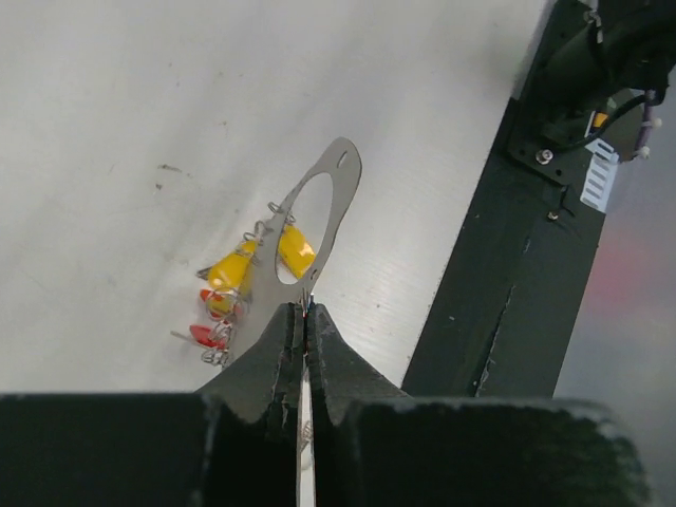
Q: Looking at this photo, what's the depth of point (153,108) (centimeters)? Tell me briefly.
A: The range from the camera to point (153,108) is 34.5 cm.
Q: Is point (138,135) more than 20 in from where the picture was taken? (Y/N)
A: N
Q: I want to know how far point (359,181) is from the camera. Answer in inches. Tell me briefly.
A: Relative to the camera, point (359,181) sits at a depth of 15.0 in.
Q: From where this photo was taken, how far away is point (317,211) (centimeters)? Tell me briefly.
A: Point (317,211) lies at roughly 36.6 cm from the camera.
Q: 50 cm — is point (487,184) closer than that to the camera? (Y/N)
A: Y
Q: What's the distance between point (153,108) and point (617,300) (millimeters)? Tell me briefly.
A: The real-world distance between point (153,108) and point (617,300) is approximately 436 mm.
